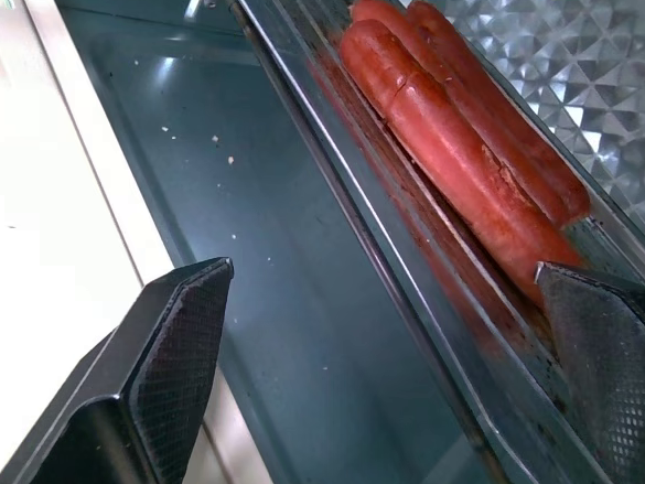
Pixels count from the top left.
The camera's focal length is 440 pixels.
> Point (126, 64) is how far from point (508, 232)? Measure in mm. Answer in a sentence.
The actual distance between point (508, 232) and point (126, 64) is close to 172 mm.
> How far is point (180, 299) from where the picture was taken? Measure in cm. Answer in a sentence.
Point (180, 299) sits 7 cm from the camera.
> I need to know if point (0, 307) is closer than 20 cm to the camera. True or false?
true
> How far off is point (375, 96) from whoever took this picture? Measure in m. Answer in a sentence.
In this image, the depth of point (375, 96) is roughly 0.14 m.
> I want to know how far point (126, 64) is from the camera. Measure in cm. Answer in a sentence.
From the lens, point (126, 64) is about 19 cm away.
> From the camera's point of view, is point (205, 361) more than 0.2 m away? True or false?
false
